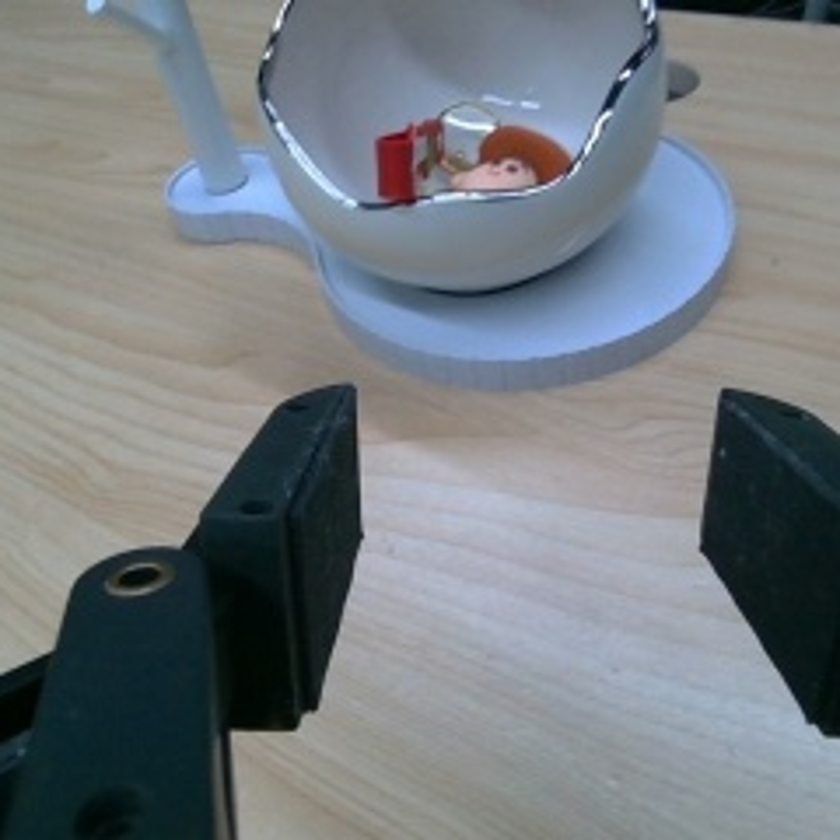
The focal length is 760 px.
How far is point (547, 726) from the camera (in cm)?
19.2
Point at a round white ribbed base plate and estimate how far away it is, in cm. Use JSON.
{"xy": [540, 334], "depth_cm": 26.3}
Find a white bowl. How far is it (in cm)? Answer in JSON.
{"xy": [372, 61], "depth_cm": 30.1}
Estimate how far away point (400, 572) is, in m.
0.225
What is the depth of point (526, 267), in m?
0.250
